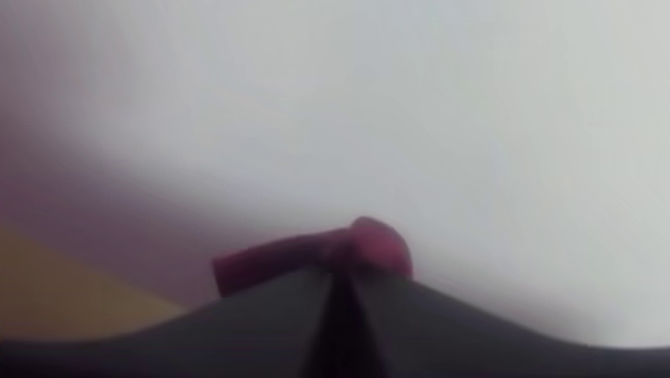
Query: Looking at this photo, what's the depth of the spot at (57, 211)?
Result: 28.4 cm, roughly.
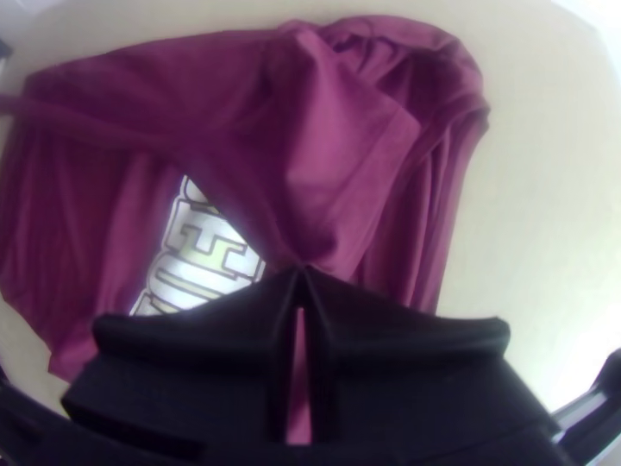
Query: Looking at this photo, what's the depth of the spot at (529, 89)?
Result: 19.4 cm, roughly.
